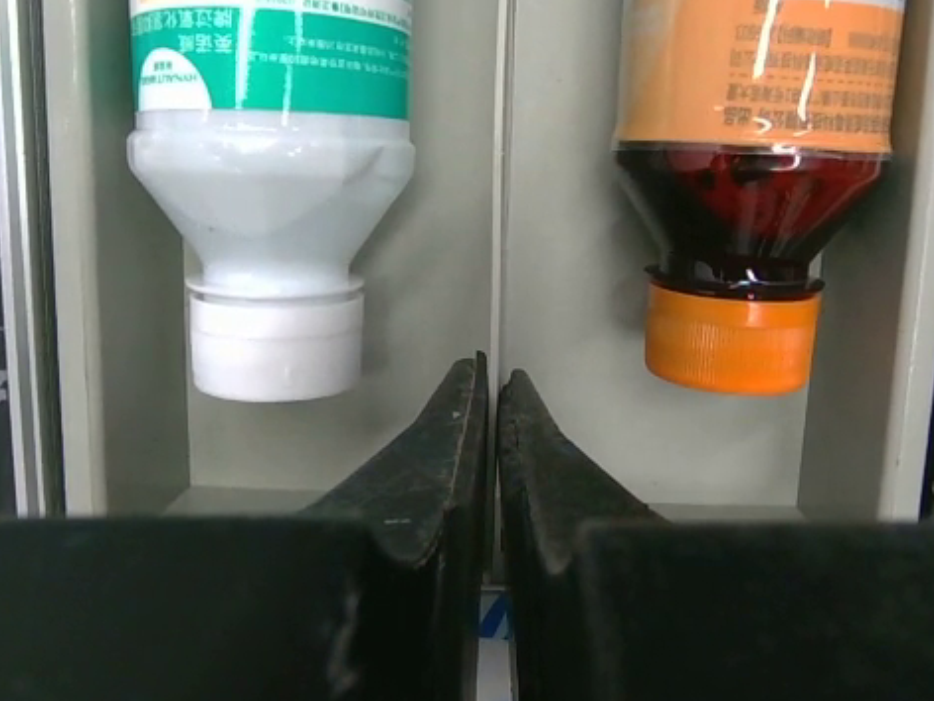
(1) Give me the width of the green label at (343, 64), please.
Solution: 1.4 centimetres
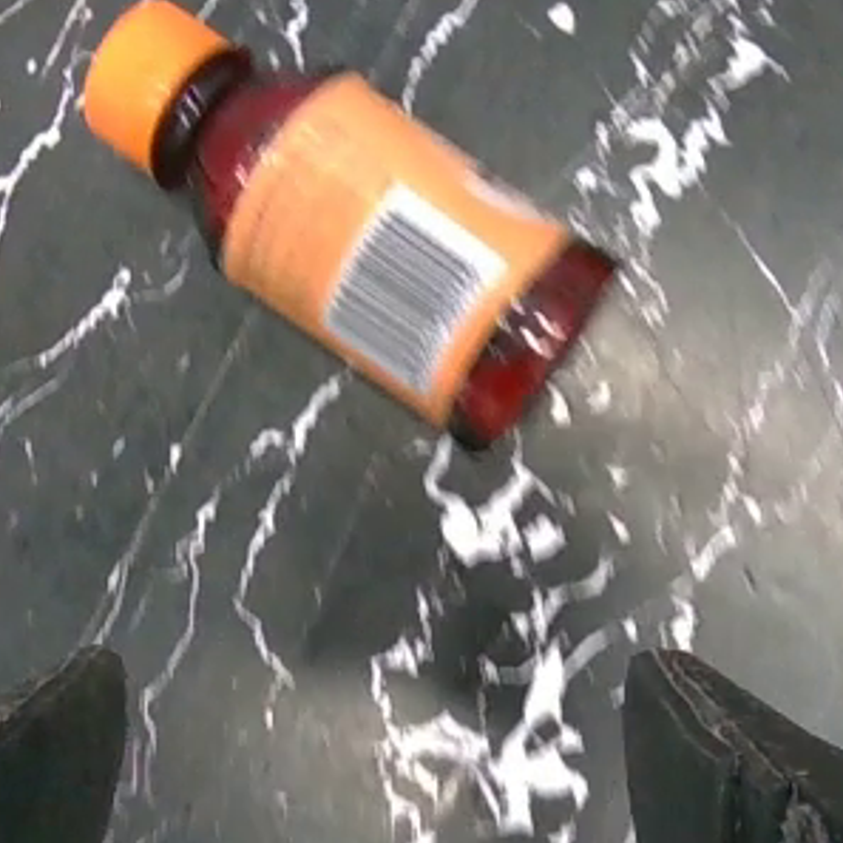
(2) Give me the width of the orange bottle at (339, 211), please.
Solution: 3.9 centimetres
